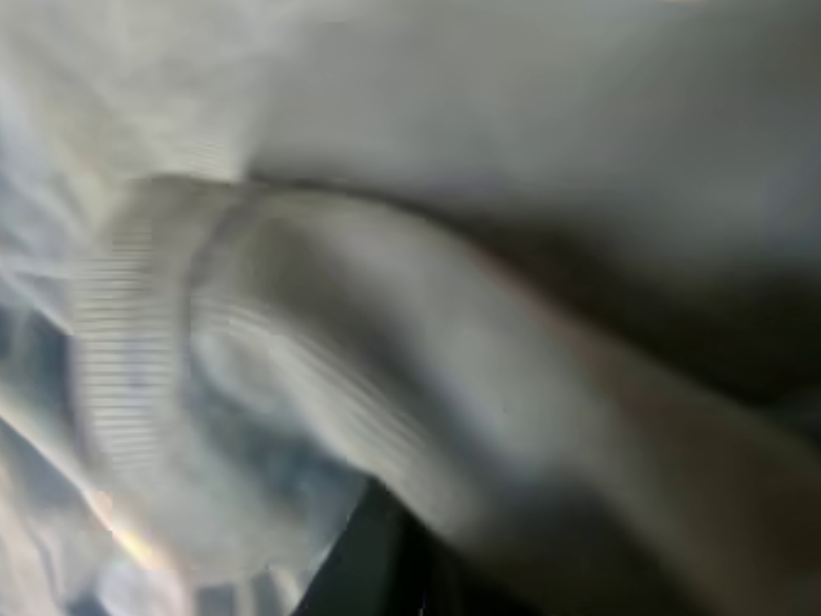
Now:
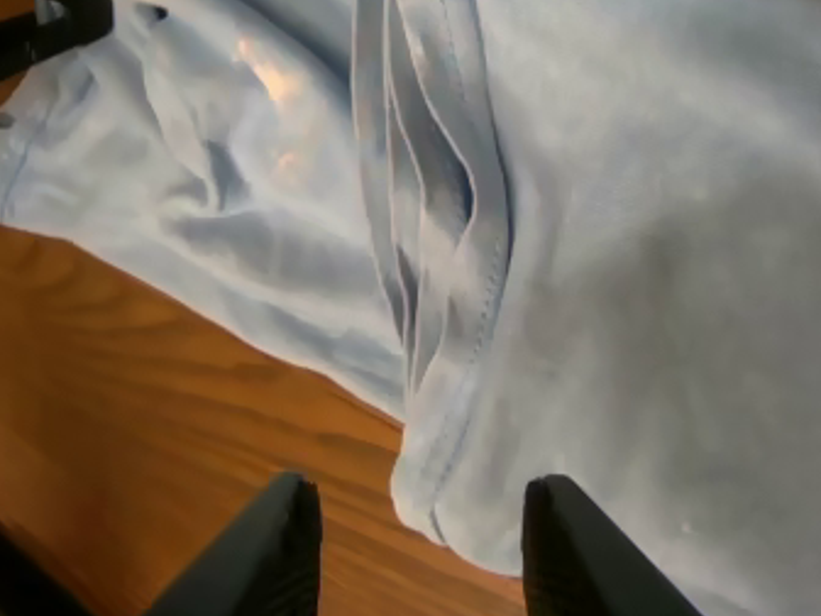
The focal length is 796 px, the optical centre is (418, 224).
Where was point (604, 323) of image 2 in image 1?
out of view
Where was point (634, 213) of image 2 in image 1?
out of view
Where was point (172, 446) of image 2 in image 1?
out of view
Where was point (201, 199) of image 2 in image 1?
out of view
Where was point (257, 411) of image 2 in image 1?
out of view
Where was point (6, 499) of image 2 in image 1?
out of view
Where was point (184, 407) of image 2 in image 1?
out of view
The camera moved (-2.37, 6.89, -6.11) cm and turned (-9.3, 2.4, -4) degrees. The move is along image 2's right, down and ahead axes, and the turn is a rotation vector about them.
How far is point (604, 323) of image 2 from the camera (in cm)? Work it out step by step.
Same point in image 1: out of view, so can't triangulate
Depth by eye: about 18.9 cm
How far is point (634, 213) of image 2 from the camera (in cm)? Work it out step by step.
Same point in image 1: out of view, so can't triangulate
Depth by eye: about 18.1 cm
